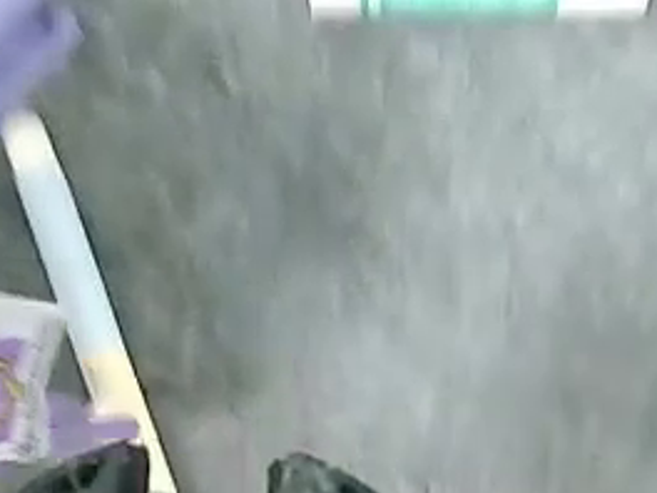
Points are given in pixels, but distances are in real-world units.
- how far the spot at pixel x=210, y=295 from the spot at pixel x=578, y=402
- 0.096 metres.
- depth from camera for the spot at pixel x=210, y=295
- 0.286 metres.
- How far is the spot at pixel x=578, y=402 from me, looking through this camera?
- 0.278 metres.
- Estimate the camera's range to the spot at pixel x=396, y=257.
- 0.286 metres.
